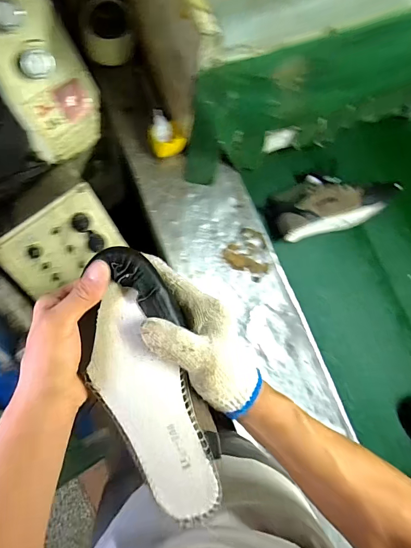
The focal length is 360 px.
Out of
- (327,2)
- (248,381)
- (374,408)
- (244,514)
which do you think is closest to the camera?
(244,514)

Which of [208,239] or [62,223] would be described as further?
[208,239]

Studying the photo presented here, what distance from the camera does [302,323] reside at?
0.812 meters

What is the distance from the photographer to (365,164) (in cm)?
97.6

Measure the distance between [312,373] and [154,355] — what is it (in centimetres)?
58.4

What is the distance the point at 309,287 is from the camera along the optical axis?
0.897 metres

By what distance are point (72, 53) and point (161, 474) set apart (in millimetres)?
834

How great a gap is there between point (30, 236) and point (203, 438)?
51.1 centimetres

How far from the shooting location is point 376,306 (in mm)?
929

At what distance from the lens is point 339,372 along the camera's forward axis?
893 mm

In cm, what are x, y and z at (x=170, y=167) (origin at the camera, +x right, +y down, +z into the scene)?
(-8.5, -24.9, 81.1)

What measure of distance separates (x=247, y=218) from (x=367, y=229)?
0.305 metres

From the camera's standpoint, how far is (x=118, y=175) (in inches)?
39.03

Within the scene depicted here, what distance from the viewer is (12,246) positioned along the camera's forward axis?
0.646 meters

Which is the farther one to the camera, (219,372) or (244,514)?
(244,514)

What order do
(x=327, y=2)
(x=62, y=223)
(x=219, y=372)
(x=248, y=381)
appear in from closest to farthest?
(x=219, y=372) → (x=327, y=2) → (x=62, y=223) → (x=248, y=381)

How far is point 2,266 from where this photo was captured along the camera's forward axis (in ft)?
2.127

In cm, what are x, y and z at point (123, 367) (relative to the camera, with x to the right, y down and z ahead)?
(-7.4, 8.2, 31.7)

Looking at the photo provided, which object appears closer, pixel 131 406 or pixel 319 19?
pixel 131 406

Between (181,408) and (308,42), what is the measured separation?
594mm

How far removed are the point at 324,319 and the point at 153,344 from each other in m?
0.679

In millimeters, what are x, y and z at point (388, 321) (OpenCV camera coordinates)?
(426, 108, 926)

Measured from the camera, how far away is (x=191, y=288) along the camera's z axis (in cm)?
35.2
